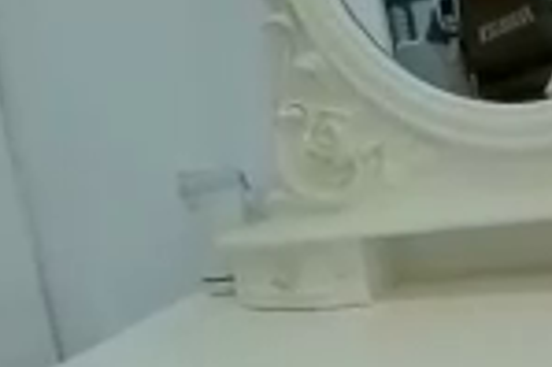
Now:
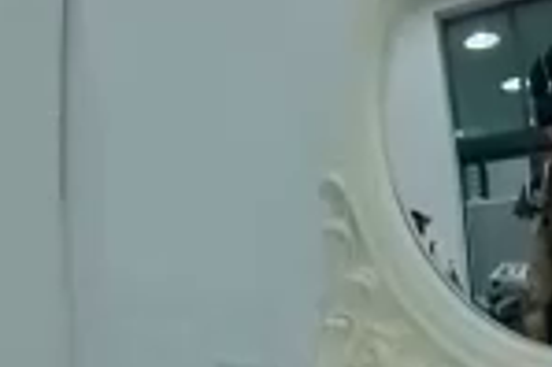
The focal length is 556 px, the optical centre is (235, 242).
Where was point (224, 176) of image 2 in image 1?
out of view
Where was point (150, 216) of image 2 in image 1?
[86, 57]
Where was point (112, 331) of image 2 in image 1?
[68, 181]
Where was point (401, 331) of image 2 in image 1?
[352, 108]
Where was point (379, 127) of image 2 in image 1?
out of view
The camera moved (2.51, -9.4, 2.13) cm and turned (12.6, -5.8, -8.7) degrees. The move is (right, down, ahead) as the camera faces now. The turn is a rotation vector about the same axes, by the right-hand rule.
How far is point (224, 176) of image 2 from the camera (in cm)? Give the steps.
Match in image 1: out of view, so can't triangulate
Depth ~ 87.8 cm
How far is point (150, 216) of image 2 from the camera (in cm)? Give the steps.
Match in image 1: (86, 57)
Lens distortion: too large to triangulate
Depth ~ 99.6 cm
